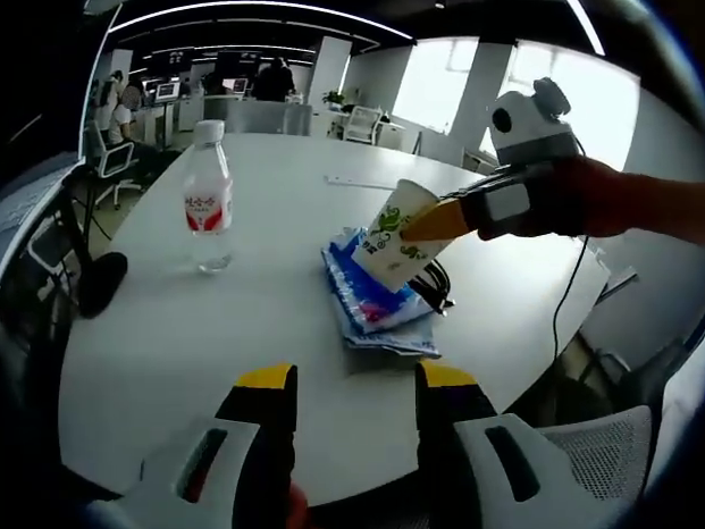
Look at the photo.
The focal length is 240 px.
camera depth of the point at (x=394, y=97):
387.6 centimeters
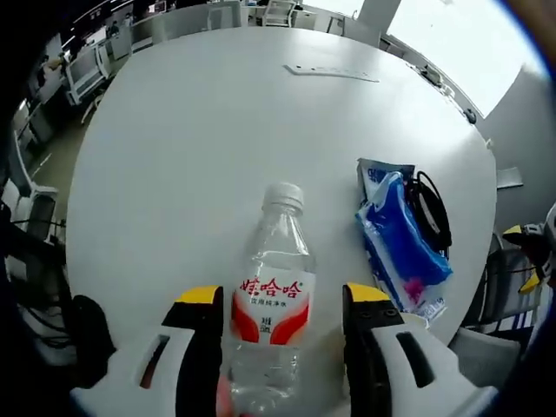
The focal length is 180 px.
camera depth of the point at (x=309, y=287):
10.0 centimeters
